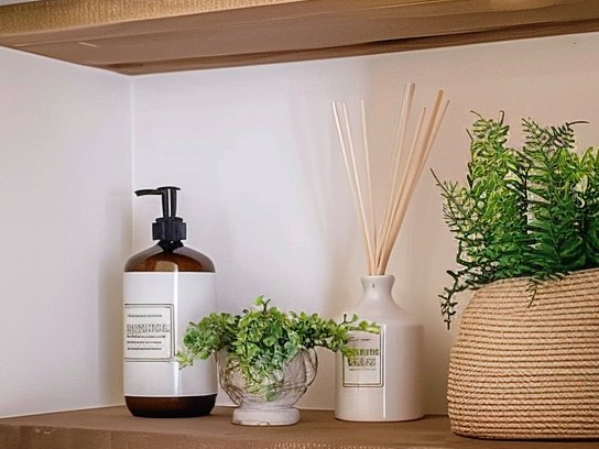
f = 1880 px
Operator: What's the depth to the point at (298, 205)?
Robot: ~5.8 feet
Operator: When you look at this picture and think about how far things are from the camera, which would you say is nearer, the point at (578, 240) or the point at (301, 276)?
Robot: the point at (578, 240)
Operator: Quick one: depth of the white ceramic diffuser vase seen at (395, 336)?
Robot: ~5.3 feet
